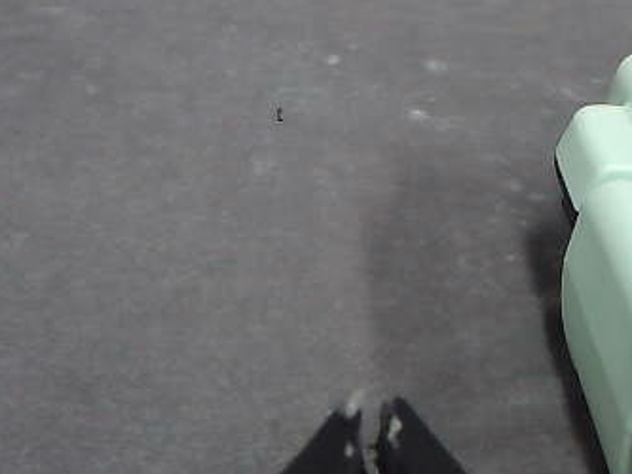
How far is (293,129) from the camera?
0.462 m

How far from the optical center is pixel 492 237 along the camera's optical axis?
15.16 inches

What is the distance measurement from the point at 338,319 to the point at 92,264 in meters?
0.105

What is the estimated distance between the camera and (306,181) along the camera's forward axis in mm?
418

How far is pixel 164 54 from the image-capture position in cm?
53.5

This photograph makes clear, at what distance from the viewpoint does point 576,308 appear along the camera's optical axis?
0.293 meters

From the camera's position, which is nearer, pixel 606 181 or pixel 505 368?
pixel 606 181

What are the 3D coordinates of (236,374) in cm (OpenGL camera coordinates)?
(-2.8, -4.9, -31.0)

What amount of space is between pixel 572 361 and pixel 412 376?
5.7 centimetres

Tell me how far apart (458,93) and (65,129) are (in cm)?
22.1

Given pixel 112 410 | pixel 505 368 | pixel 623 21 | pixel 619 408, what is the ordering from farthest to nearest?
pixel 623 21
pixel 505 368
pixel 112 410
pixel 619 408

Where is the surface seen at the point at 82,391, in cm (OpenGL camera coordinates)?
(-7.9, -5.3, -30.1)

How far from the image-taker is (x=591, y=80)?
1.736 feet

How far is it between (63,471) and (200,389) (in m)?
0.052

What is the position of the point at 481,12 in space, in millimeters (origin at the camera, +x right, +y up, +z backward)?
(121, 165, -624)

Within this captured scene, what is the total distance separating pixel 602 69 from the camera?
54.4 centimetres

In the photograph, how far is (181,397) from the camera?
11.80 inches

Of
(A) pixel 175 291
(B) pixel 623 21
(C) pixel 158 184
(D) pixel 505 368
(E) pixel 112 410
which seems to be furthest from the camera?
(B) pixel 623 21

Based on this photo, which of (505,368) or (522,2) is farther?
(522,2)

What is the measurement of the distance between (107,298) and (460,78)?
278 mm

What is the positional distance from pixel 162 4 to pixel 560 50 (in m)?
0.276

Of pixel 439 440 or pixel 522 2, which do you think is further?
pixel 522 2

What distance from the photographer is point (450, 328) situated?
33.3 centimetres
